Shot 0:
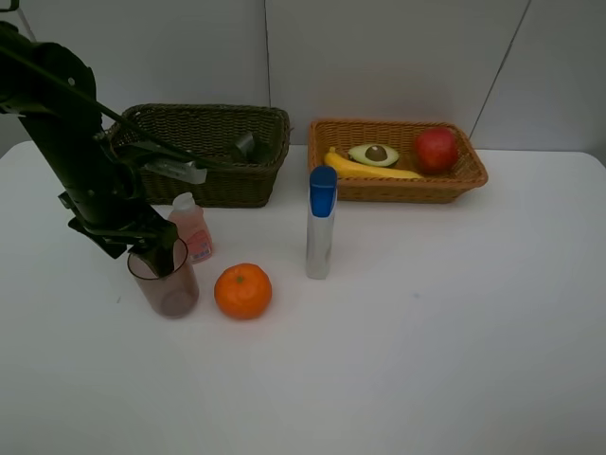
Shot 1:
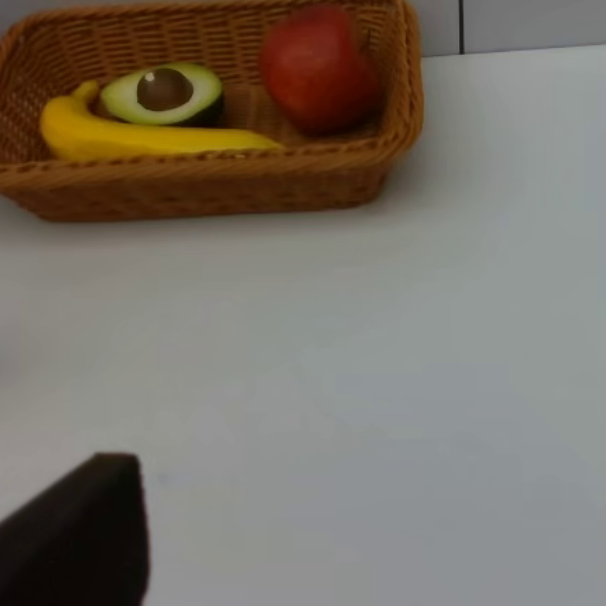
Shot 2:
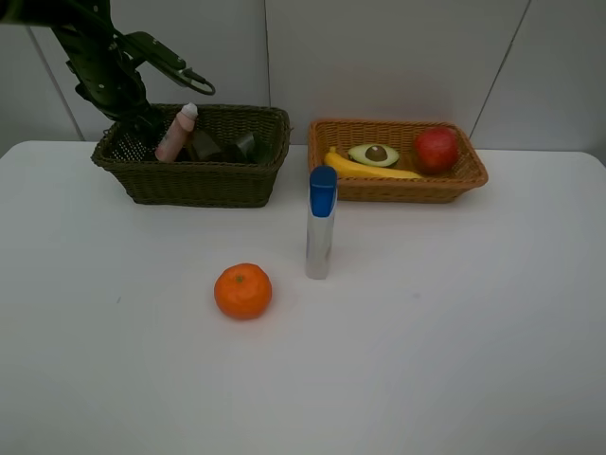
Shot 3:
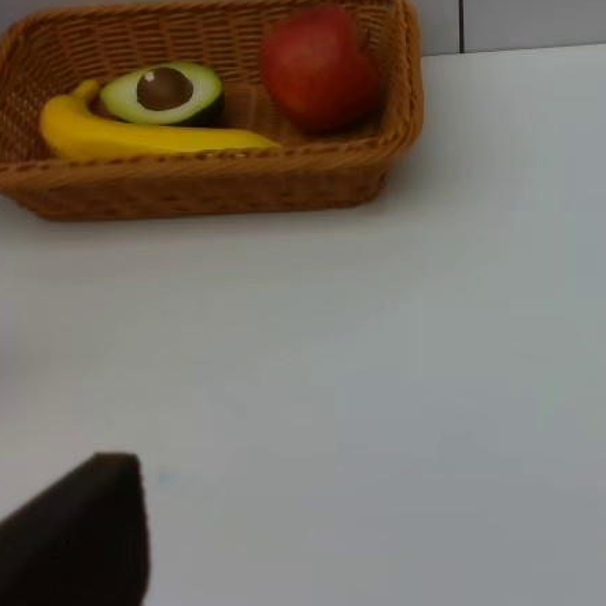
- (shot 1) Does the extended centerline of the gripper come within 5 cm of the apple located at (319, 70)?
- No.
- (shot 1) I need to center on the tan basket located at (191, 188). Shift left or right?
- Relative to my fingers, the tan basket located at (191, 188) is on my left.
